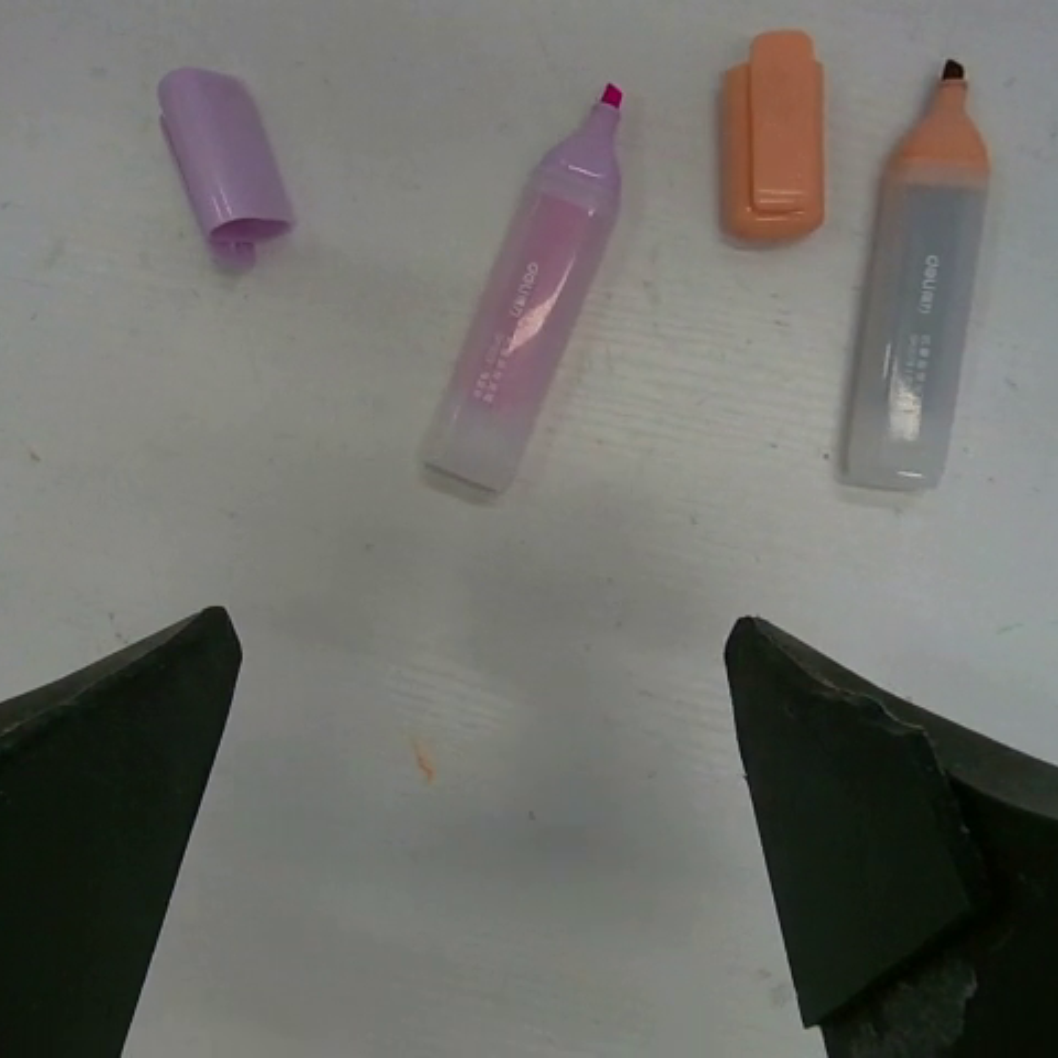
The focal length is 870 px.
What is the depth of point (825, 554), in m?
0.226
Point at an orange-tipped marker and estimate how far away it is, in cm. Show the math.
Location: (940, 166)
Edges: (889, 487), (954, 60)
Apparent size = √((954 − 889)² + (487 − 60)²) = 432 px
True size ≈ 10.4 cm
Depth = focal length × true size ÷ apparent size = 870 × 10.4 ÷ 432 = 20.9 cm
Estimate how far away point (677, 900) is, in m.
0.238
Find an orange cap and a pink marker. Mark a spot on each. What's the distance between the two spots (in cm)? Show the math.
Orange cap: pixel (772, 98), depth ≈ 20.0 cm
Pink marker: pixel (547, 263), depth ≈ 21.3 cm
Offset across the image ≈ 6.3 cm
Depth offset = 21.3 − 20.0 = 1.3 cm
Straight-line distance = √(offset across the image² + depth offset²) = √(6.3² + 1.3²) = 6.4 cm
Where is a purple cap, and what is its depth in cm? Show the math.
Location: (214, 131)
Edges: (183, 179), (270, 146)
Apparent size = √((270 − 183)² + (179 − 146)²) = 93 px
True size ≈ 2.4 cm
Depth = focal length × true size ÷ apparent size = 870 × 2.4 ÷ 93 = 22.5 cm
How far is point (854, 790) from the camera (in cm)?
9.7
